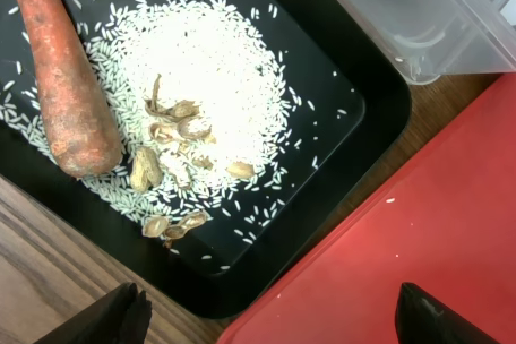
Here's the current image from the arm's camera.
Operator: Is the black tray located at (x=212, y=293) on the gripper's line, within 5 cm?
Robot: No.
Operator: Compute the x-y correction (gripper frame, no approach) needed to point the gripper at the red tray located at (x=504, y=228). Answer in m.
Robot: The alignment correction needed for the red tray located at (x=504, y=228) in the gripper frame is 0.191 m to the right and 0.100 m down.
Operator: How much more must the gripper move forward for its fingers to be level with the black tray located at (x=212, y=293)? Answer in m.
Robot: The forward offset of the black tray located at (x=212, y=293) from the gripper's fingertips along the approach axis is 0.108 m.
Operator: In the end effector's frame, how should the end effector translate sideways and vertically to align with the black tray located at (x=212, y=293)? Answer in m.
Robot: The sideways and vertical offset from the gripper's axis to the black tray located at (x=212, y=293) is 0.038 m to the left and 0.102 m down.
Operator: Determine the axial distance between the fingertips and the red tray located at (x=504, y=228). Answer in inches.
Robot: Along the tool axis, the red tray located at (x=504, y=228) sits beyond the tool tip by 7.0 in.
